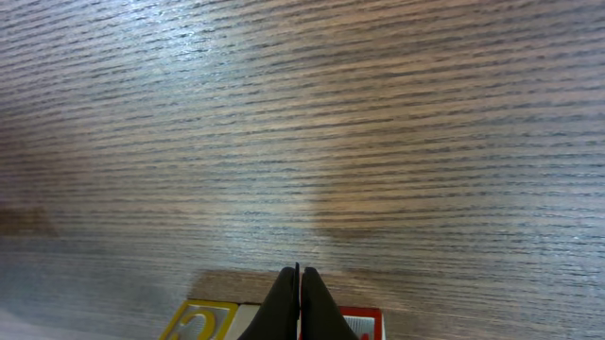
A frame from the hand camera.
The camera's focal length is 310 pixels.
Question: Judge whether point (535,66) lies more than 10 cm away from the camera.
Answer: no

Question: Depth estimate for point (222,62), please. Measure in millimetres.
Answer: approx. 86 mm

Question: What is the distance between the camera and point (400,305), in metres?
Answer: approx. 0.112 m

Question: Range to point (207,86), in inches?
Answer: approx. 3.6 in

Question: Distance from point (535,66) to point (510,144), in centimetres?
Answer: approx. 1.9 cm

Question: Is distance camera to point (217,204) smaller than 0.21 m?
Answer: yes

